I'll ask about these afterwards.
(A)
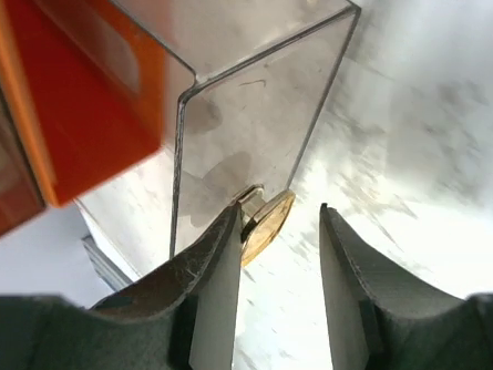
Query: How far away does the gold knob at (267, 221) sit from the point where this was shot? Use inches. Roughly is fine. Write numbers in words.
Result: six inches
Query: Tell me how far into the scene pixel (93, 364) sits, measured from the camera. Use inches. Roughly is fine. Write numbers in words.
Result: two inches
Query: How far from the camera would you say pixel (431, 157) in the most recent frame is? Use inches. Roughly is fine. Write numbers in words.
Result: five inches
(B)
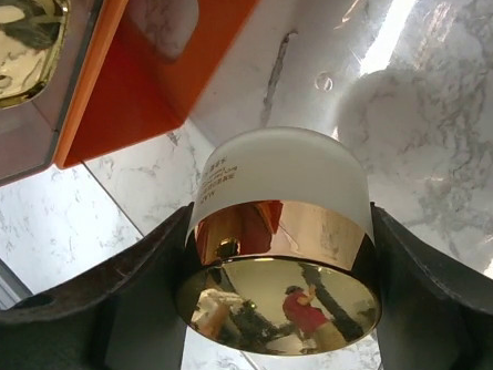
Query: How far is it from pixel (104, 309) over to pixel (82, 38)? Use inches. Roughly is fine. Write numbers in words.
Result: four inches
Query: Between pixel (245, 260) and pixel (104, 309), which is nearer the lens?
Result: pixel (104, 309)
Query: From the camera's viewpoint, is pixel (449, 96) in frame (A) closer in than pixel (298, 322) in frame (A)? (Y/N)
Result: Y
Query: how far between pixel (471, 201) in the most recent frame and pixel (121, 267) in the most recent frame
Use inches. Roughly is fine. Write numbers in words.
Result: five inches
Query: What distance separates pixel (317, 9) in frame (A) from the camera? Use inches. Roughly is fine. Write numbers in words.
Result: five inches
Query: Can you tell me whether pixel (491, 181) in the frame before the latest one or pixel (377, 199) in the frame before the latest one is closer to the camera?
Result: pixel (491, 181) in the frame before the latest one
